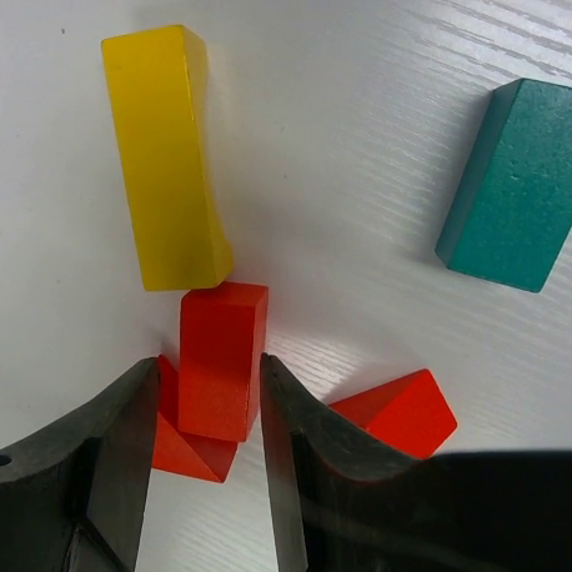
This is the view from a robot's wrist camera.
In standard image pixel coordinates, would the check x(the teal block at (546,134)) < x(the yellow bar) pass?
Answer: no
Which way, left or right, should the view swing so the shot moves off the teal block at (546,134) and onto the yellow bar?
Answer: left
